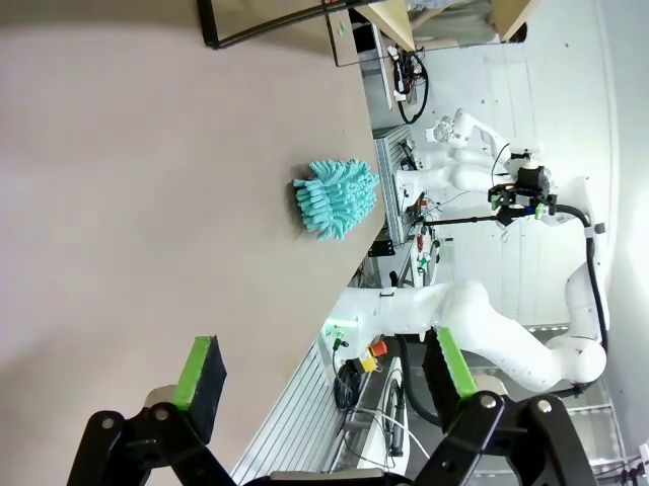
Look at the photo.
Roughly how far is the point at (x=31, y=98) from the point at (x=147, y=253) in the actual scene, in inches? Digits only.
5.7
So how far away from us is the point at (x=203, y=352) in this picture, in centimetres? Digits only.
12.3
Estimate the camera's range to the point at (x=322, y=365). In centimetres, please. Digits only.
88.7
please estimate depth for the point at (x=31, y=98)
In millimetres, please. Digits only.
162
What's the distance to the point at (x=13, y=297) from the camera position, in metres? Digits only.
0.154
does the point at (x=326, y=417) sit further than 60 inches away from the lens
No.
